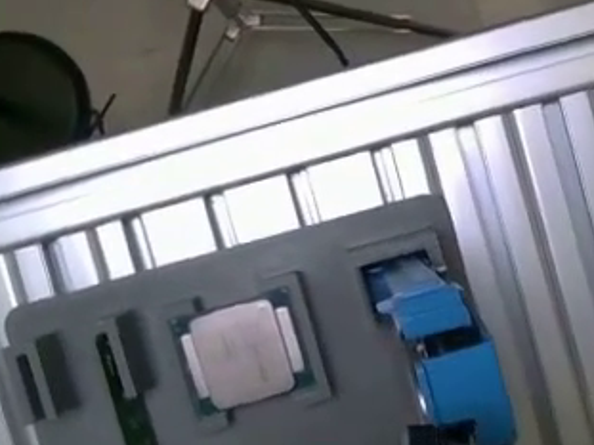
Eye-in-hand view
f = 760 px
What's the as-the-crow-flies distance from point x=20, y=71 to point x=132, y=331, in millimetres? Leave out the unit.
913
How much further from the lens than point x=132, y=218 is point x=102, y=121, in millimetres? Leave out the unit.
812
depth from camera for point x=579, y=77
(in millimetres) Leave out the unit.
331
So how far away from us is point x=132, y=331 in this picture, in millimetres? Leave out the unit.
336
